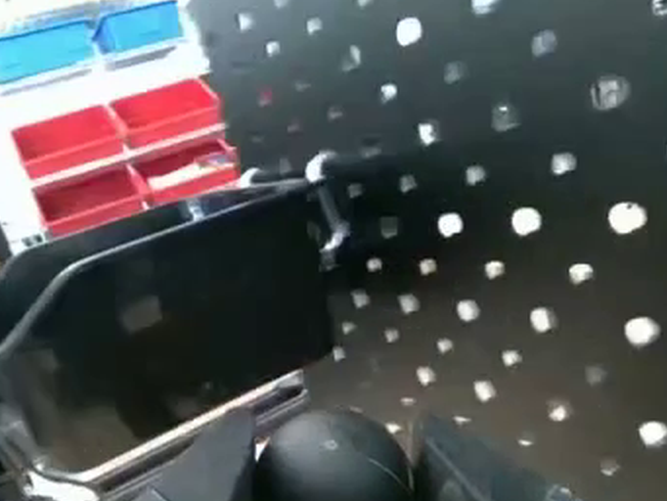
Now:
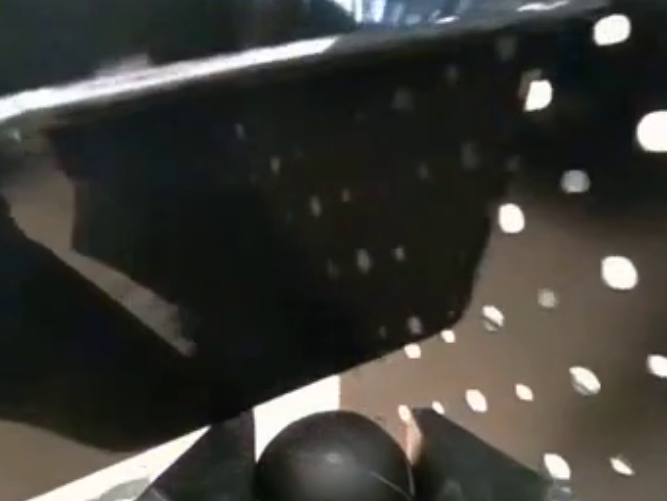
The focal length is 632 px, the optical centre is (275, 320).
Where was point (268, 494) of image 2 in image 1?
on the gripper
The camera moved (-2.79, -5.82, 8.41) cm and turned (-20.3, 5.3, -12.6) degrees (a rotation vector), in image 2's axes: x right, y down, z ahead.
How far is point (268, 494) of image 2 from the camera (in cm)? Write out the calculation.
Same point in image 1: it moves with the camera, so can't triangulate
Depth by eye ≈ 8.9 cm
